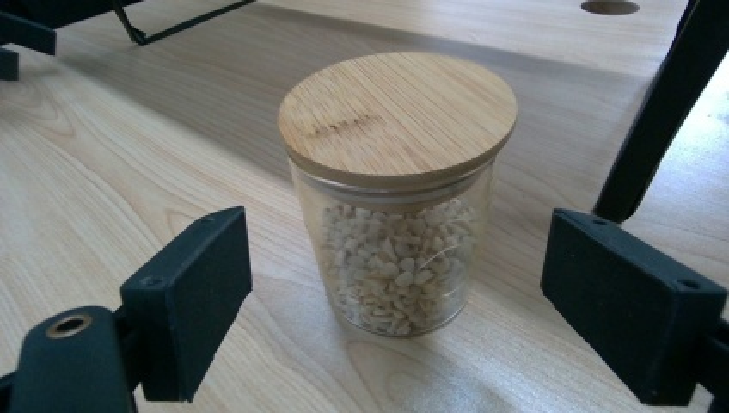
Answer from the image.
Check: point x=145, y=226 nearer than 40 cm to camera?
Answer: yes
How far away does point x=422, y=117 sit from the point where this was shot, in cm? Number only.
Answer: 9.9
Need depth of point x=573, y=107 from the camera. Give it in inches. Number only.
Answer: 9.6
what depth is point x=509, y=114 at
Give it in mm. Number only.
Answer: 97
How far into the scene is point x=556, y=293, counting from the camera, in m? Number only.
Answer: 0.094
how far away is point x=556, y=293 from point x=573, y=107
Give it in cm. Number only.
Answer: 19.4
